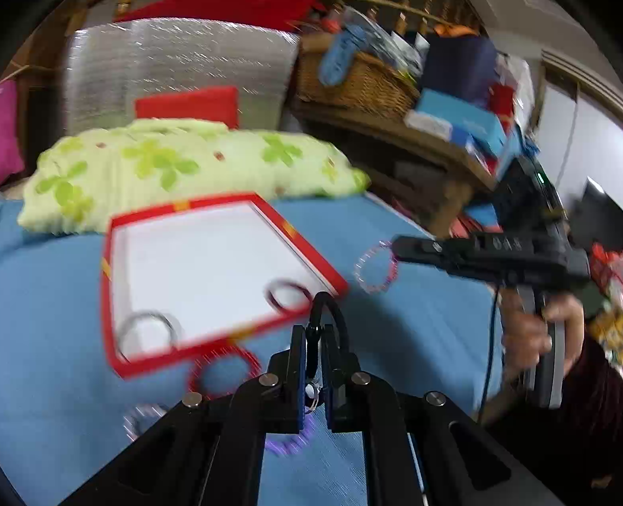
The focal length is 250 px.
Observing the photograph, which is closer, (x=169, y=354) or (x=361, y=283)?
(x=169, y=354)

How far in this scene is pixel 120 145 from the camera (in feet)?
1.027

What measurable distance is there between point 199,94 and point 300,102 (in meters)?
0.428

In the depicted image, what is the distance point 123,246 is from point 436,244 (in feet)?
1.254

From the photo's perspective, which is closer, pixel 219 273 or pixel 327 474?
pixel 327 474

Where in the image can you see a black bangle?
[332,314]

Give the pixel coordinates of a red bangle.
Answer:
[226,370]

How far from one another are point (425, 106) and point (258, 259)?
0.801 m

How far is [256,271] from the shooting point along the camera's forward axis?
29.9cm

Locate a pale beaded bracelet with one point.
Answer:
[140,420]

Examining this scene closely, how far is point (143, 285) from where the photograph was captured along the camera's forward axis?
234mm

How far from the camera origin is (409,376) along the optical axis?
0.224 m

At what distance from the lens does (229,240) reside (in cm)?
33.9

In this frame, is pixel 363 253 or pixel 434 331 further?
pixel 363 253

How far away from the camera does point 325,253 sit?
378 mm

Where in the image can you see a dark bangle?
(287, 294)

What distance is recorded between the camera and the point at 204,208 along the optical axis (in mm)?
385

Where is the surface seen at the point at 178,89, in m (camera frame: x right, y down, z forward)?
(-0.503, -0.638, 0.674)

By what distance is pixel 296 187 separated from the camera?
49.6 centimetres

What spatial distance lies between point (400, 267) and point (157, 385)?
391 mm

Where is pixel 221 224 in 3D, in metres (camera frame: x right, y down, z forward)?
(-0.142, -0.046, 0.366)

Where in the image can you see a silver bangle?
(150, 330)

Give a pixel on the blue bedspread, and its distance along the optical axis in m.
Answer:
(409,354), 0.248 m
